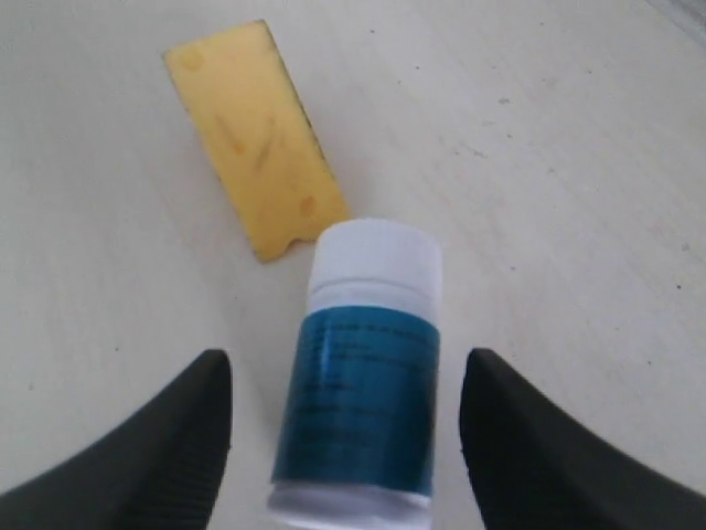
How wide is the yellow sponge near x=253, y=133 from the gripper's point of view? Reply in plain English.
That'd be about 3.3 cm.
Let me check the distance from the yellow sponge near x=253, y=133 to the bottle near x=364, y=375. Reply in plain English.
Roughly 9.3 cm.
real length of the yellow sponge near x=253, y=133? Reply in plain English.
Looks like 7.0 cm.
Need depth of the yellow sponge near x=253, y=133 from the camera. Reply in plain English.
The depth is 17.0 cm.
